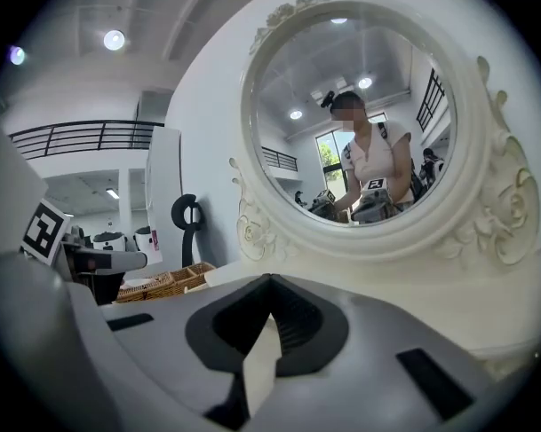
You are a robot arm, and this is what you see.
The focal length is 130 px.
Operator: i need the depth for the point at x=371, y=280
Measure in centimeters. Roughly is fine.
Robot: 18 cm
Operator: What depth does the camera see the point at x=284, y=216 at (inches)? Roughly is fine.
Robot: 11 in
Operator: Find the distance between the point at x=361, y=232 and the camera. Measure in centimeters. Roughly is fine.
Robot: 19 cm
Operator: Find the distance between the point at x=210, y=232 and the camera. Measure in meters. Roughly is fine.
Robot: 0.68 m
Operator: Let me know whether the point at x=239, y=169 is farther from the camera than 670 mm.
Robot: No
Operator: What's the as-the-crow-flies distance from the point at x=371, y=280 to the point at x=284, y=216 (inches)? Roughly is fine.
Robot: 8 in
